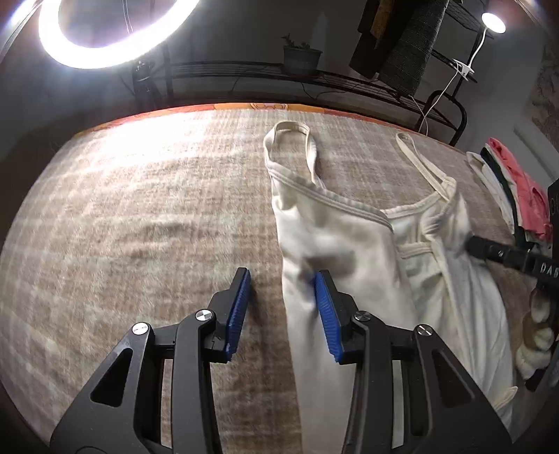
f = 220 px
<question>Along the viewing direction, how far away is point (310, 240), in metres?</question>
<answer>0.135 metres</answer>
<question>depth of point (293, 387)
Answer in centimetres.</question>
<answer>9.1 centimetres</answer>
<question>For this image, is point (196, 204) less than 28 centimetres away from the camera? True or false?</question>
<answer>true</answer>
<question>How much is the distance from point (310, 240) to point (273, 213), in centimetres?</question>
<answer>3.9 centimetres</answer>
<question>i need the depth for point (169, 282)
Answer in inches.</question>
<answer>4.7 inches</answer>
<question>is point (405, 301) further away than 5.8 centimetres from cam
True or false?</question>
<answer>true</answer>
